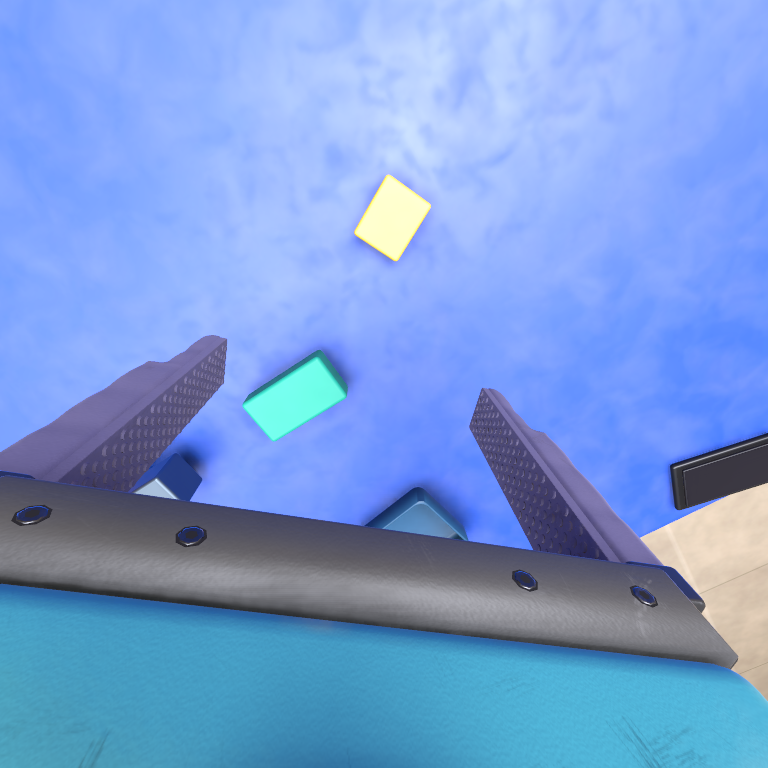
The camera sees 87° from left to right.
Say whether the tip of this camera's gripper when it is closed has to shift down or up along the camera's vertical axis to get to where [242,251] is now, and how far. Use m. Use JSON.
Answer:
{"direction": "up", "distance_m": 0.117}

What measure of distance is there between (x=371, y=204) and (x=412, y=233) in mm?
41

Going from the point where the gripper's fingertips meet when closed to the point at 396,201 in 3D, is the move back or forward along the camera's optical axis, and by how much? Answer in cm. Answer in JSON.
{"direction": "forward", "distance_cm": 12.8}

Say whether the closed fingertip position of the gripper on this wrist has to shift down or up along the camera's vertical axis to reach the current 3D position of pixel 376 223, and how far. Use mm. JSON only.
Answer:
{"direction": "up", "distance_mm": 136}

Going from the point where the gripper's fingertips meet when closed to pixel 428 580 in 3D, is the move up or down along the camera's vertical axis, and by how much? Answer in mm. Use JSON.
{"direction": "down", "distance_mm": 33}

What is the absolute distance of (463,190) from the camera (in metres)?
0.348

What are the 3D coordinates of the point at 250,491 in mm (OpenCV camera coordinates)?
(-148, 119, 451)

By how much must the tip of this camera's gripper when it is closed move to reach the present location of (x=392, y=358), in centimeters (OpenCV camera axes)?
(2.3, -2.6, 19.3)

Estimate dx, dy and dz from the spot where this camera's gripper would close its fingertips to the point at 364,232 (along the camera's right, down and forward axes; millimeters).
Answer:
(-2, -129, 136)

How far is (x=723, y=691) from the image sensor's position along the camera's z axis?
6.0 centimetres

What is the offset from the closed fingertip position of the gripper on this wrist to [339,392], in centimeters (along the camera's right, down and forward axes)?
(-2.7, 0.7, 17.4)

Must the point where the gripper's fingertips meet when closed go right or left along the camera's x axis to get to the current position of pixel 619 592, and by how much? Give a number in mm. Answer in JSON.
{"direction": "right", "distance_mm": 59}

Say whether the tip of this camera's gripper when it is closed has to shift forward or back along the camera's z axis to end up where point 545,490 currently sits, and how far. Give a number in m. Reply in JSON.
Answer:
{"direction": "back", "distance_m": 0.073}

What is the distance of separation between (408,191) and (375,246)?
51 millimetres

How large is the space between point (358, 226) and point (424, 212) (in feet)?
0.186

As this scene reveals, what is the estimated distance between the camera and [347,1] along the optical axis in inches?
11.71

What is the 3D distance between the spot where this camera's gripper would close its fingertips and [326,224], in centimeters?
20.4

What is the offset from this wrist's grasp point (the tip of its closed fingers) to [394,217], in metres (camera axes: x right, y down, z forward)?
(0.024, -0.140, 0.132)

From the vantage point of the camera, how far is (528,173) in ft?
1.133

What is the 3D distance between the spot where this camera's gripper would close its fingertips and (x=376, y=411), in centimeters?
21.6
